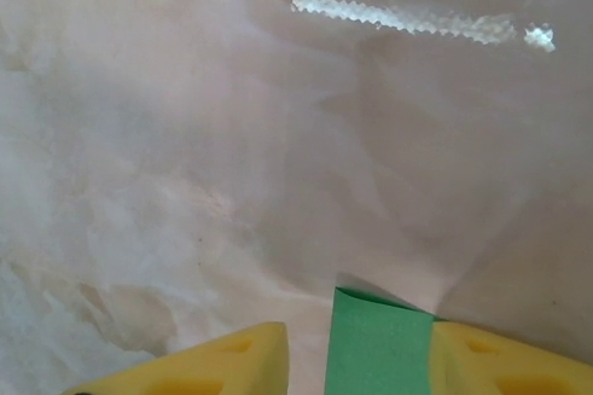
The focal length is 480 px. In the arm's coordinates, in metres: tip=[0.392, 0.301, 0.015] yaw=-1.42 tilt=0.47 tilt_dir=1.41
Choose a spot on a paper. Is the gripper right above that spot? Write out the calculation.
Paper: at (376, 365)
Where the gripper would land: (371, 329)
Offset right in the picture ~ 0.001 m
Offset up in the picture ~ -0.009 m
Picture right, in the arm's axes = (cos(yaw), sin(yaw)) = (cos(-1.42), sin(-1.42)) = (0.150, -0.989)
Picture up, in the arm's axes = (-sin(yaw), cos(yaw)) = (0.989, 0.150)
Move = offset right * picture right + offset up * picture up = 0.001 * (0.150, -0.989) + (-0.009) * (0.989, 0.150) = (-0.009, -0.002) m
Goal = tip + move = (0.392, 0.301) + (-0.009, -0.002) = (0.383, 0.299) m
Distance to move = sqrt((-0.009)**2 + (-0.002)**2) = 0.009 m
Lined up (within 0.02 m)? 0.009 < 0.02, so yes
